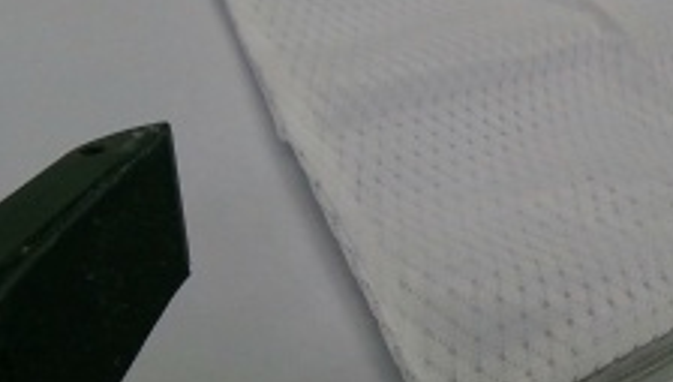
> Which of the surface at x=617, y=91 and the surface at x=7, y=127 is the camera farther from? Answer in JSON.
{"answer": "surface at x=617, y=91"}
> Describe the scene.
A white, cloth-like sheet with a pattern of small dots lies on a plain pale surface, filling the right side of the view. A dark, angular gripper finger comes in from the left. A greyish striped edge shows in the bottom right corner.
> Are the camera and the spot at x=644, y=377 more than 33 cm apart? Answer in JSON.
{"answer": false}
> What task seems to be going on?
The gripper seems to be handling or approaching a piece of white cloth-like material.
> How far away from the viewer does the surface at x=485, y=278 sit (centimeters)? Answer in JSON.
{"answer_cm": 19.6}
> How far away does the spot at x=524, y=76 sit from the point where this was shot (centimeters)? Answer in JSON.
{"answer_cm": 25.5}
